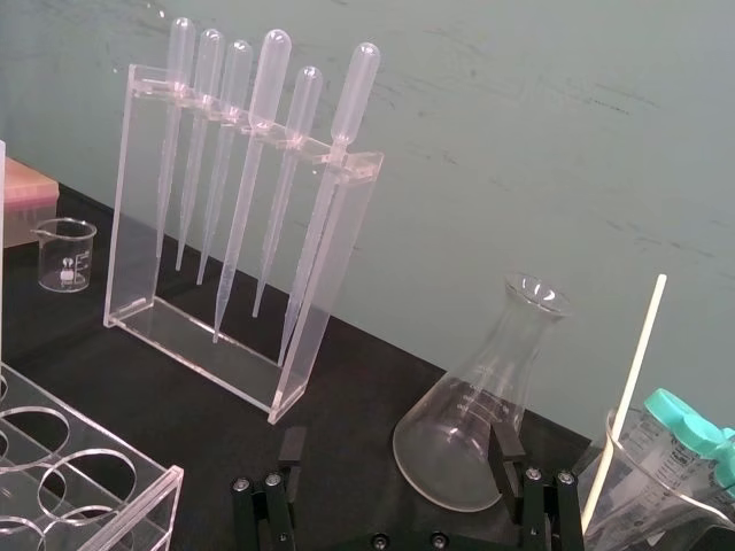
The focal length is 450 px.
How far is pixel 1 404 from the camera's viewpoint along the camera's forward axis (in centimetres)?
19.5

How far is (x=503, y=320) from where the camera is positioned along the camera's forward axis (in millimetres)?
269

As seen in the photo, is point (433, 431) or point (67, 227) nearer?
point (433, 431)

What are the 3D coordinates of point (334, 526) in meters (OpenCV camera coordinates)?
(-0.021, 0.139, 0.257)

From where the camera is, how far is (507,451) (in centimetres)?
15.8

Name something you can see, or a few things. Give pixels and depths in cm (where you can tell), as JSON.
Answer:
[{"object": "conical flask", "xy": [488, 396], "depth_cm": 27.4}, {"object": "thin cream stick", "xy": [631, 385], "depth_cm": 28.4}, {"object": "beaker", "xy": [660, 487]}]

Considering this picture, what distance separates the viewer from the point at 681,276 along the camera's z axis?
0.572m

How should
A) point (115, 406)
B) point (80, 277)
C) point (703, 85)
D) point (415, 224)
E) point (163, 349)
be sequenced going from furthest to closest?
point (415, 224) → point (703, 85) → point (80, 277) → point (163, 349) → point (115, 406)

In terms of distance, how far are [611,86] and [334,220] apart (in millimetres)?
462

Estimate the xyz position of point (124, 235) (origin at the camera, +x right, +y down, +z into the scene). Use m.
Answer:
(-0.172, -0.033, 0.312)

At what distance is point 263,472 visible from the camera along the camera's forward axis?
10.74 inches

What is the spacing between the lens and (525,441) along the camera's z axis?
376 millimetres

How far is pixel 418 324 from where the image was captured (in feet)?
2.375

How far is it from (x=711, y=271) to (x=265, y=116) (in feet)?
1.894

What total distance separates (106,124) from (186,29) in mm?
680

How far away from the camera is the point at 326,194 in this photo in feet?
0.858

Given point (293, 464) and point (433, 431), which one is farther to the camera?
point (433, 431)

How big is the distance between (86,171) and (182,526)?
0.851 metres
